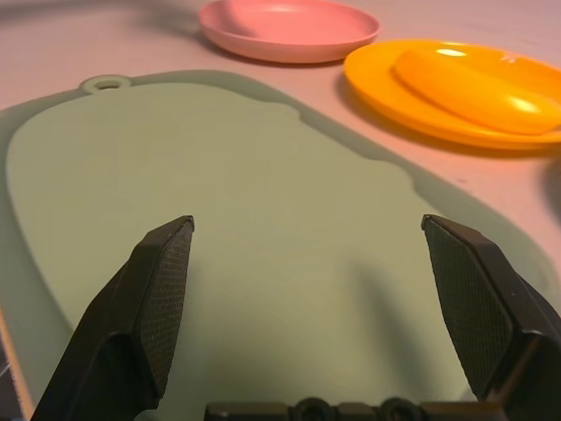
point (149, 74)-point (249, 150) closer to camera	point (249, 150)
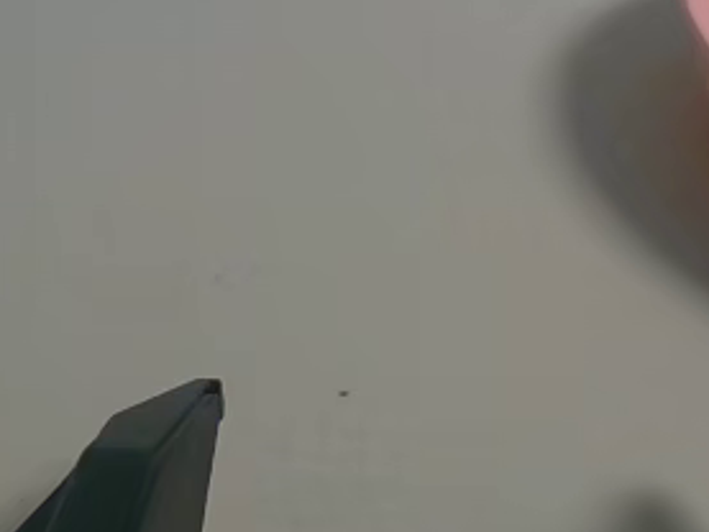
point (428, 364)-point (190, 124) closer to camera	point (428, 364)
